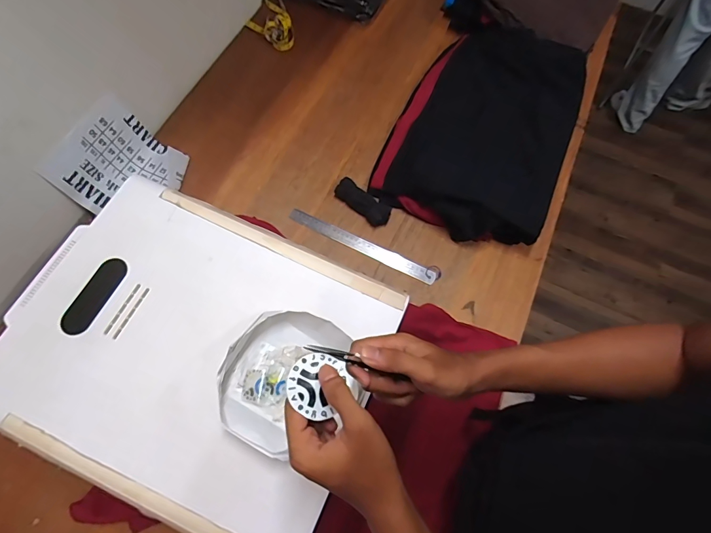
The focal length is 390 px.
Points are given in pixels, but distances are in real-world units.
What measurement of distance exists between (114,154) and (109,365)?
48.3cm

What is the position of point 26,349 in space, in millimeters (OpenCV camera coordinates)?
(-460, 116, 539)

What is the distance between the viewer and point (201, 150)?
2.833 ft

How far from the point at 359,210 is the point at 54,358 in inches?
22.27

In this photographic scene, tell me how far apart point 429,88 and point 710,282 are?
1606 millimetres

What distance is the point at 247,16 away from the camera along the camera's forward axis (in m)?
1.09

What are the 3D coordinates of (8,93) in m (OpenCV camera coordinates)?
(-0.577, -0.288, 0.641)

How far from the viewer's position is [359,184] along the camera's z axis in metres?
0.86

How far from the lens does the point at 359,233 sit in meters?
0.81

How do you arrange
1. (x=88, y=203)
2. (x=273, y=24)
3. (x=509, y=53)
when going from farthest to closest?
(x=273, y=24) → (x=509, y=53) → (x=88, y=203)

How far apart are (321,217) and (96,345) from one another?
463 millimetres

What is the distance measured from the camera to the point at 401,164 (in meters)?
0.85

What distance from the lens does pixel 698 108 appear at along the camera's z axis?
79.17 inches

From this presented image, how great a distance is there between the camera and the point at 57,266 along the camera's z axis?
585mm

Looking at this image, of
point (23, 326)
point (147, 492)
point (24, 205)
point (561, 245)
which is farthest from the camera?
point (561, 245)

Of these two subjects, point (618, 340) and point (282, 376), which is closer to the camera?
point (618, 340)

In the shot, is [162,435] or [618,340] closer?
[618,340]

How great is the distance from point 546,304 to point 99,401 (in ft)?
5.18

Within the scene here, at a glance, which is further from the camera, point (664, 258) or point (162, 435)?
point (664, 258)

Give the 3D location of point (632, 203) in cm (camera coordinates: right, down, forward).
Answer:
(130.5, -29.7, 181.6)

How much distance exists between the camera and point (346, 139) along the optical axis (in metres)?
0.90

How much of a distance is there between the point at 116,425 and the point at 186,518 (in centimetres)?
15.0

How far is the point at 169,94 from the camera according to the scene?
1.04 meters
